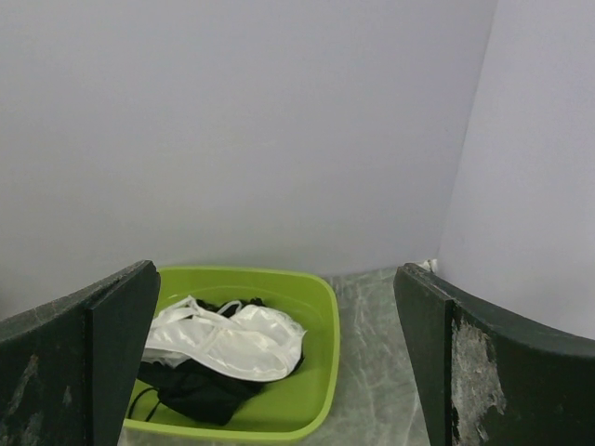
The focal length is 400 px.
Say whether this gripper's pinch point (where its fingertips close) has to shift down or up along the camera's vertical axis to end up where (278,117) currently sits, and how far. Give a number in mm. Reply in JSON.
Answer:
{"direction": "up", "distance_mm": 168}

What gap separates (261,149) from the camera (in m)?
0.602

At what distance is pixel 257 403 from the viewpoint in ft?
1.955

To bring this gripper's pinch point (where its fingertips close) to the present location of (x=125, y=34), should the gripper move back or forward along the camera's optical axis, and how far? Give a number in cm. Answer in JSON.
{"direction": "forward", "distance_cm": 32.6}

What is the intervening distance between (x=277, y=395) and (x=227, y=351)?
111 millimetres

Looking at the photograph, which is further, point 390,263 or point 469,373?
point 390,263

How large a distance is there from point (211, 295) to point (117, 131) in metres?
0.333

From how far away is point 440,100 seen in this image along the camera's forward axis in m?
0.600

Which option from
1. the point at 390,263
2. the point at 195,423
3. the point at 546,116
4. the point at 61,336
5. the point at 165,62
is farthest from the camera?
the point at 390,263

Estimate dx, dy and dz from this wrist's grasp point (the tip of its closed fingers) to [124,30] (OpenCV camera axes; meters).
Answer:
(-0.198, -0.247, 0.322)

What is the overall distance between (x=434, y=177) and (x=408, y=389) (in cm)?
34.5

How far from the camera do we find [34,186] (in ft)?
1.889

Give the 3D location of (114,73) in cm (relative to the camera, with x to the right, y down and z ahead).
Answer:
(-23.0, -18.8, 50.0)

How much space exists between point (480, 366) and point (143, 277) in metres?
0.104

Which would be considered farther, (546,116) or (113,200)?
(113,200)

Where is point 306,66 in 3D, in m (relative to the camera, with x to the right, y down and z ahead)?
(0.011, -0.209, 0.536)

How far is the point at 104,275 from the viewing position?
703 mm

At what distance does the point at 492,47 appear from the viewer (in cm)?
54.7

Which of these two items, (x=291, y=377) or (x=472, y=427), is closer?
(x=472, y=427)

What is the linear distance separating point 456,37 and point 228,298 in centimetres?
55.2

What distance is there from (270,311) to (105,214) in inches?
11.83

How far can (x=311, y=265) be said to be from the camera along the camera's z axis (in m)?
0.774

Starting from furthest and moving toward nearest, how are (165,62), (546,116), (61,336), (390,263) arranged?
(390,263)
(165,62)
(546,116)
(61,336)

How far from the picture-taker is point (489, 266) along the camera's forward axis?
634mm

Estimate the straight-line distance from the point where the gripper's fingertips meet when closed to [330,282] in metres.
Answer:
0.641

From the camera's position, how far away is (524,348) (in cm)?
6.7

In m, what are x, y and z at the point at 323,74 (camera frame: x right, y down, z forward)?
(0.034, -0.201, 0.547)
